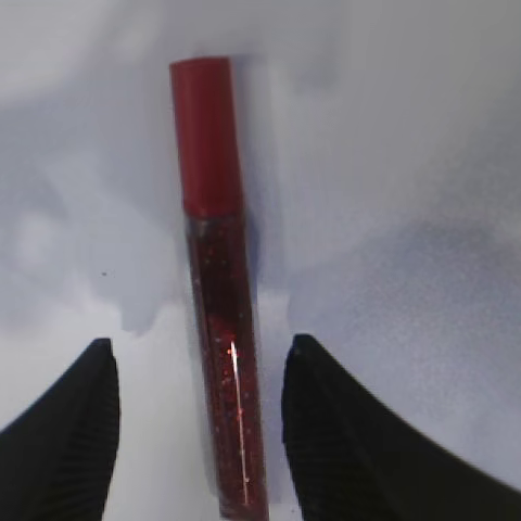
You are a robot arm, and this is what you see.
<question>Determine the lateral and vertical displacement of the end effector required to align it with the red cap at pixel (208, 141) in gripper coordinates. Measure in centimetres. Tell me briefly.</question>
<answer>Move the gripper 0.2 centimetres right and 4.7 centimetres up.</answer>
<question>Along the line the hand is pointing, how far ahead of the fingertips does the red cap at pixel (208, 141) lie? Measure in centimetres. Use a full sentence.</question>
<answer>Counting only the direction the gripper points, the red cap at pixel (208, 141) is ahead of the jaw tips by 0.7 centimetres.</answer>
